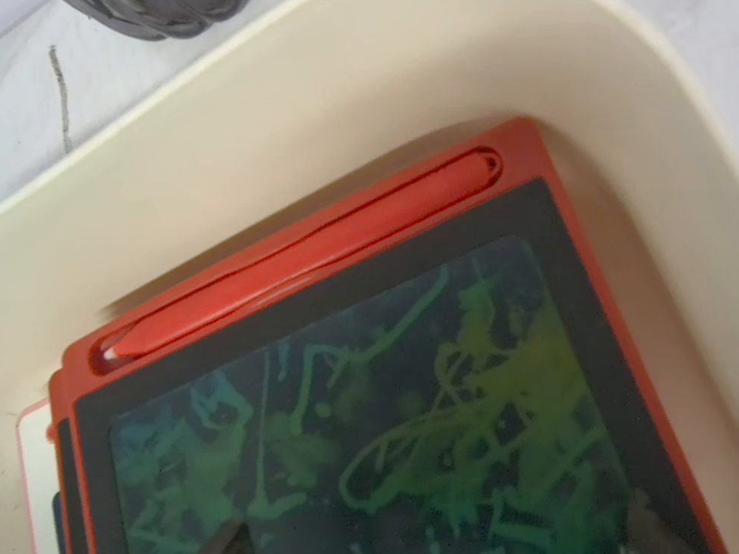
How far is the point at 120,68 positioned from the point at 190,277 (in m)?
0.115

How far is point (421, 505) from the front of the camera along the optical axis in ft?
0.373

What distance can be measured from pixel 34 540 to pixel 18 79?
18.4 cm

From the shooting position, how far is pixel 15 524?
0.210m

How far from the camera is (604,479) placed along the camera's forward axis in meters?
0.098

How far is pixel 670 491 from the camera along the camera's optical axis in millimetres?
93

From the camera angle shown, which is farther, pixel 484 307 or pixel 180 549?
pixel 180 549

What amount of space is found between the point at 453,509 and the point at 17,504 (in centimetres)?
18.1

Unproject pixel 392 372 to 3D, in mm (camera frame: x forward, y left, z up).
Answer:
(121, -6, -21)

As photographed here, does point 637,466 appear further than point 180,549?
No

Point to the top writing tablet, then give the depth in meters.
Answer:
(383,480), 0.118 meters

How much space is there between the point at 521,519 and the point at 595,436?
2.2cm

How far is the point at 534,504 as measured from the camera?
103mm

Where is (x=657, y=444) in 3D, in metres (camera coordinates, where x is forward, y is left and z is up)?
(0.095, -0.058, -0.031)

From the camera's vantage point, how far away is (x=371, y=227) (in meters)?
0.129

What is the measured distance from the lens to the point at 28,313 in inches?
6.17

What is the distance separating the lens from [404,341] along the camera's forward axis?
120 mm
